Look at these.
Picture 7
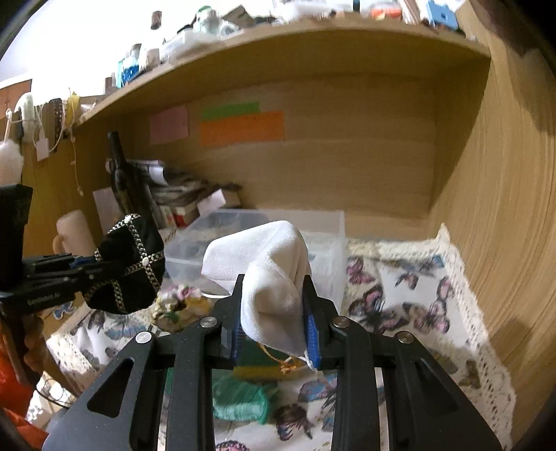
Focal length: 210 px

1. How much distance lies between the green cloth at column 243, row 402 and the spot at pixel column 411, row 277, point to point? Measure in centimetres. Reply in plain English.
Straight line: 27.5 cm.
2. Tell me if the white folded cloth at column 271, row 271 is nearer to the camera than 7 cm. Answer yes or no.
No
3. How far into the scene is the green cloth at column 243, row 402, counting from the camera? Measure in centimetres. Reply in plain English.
I'd say 13.3 cm.
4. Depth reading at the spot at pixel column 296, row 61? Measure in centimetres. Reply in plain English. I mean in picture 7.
The depth is 24.3 cm.
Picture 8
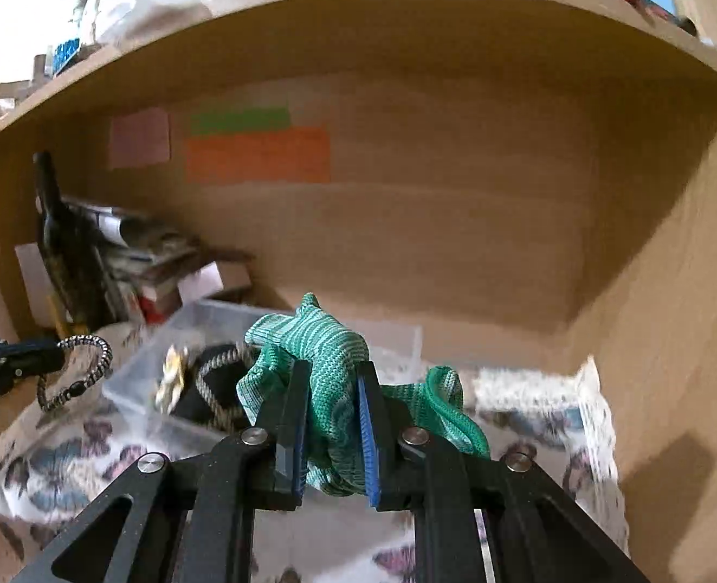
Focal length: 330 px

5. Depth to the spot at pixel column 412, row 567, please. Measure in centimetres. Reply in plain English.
Close to 17.6 cm.
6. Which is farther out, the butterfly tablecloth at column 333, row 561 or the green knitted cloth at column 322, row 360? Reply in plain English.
I'd go with the butterfly tablecloth.
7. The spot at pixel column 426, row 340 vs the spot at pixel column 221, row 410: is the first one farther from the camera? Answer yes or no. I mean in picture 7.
Yes
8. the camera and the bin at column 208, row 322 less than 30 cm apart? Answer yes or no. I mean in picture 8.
No
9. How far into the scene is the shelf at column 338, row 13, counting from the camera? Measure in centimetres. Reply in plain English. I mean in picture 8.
Around 14.0 cm.
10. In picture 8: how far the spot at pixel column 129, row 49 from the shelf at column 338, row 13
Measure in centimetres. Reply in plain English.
The distance is about 13.6 cm.
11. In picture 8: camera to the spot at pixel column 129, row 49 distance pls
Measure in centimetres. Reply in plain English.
Depth: 13.4 cm.
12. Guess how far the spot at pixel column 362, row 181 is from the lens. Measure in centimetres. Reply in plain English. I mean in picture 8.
That's 36.2 cm.
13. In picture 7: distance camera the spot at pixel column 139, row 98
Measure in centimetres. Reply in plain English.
That's 27.9 cm.
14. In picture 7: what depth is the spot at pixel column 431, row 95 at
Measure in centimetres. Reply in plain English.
It's roughly 26.6 cm from the lens.
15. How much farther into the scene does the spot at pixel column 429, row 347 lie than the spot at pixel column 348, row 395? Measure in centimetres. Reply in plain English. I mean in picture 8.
Roughly 32.8 cm.
